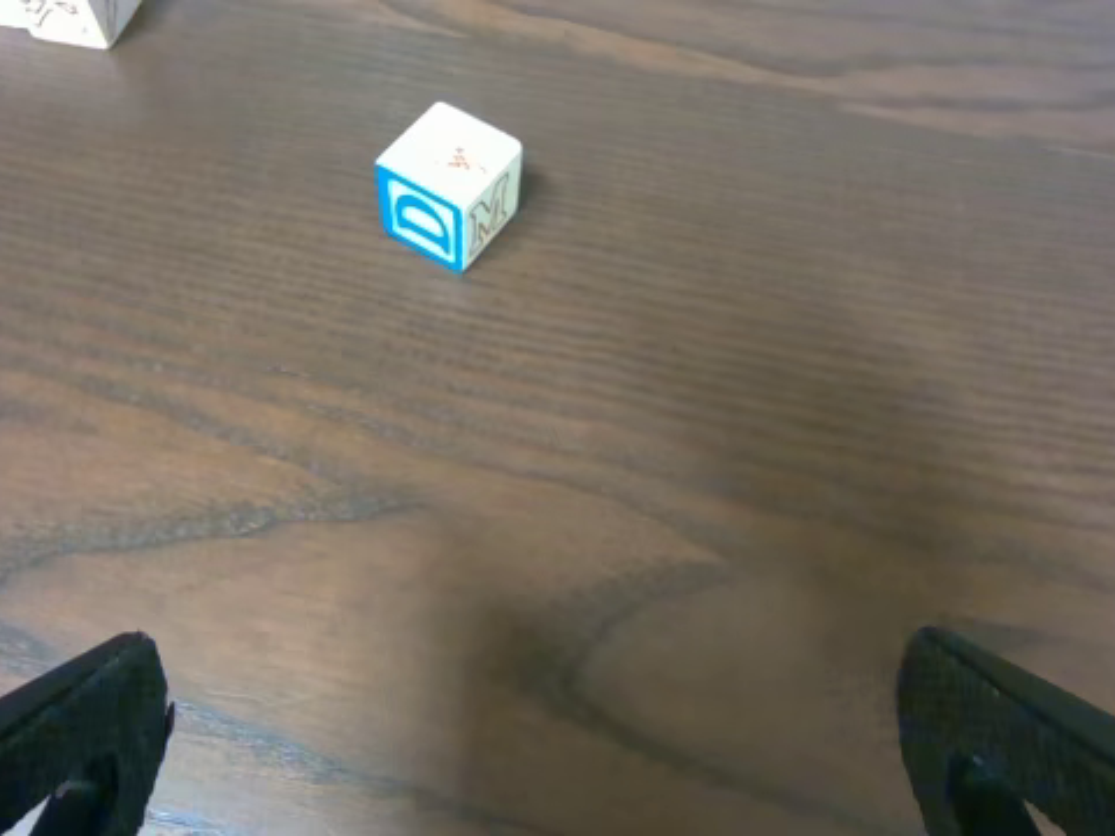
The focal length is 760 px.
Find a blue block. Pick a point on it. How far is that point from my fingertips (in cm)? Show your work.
Where the fingertips would meet: at (518, 691), depth ≈ 9.5 cm
Blue block: at (454, 186), depth ≈ 20.4 cm
Ahead = object depth - fingertip depth = 20.4 - 9.5 = 10.9 cm
Right of the fingertips ≈ -1.8 cm
Down from the fingertips ≈ -9.6 cm
Straight-line distance = sqrt(ahead^2 + right^2 + down^2) = sqrt(10.9^2 + (-1.8)^2 + (-9.6)^2) = 14.6 cm
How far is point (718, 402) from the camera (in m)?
0.21
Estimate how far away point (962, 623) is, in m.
0.19
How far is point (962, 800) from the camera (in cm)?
8.2
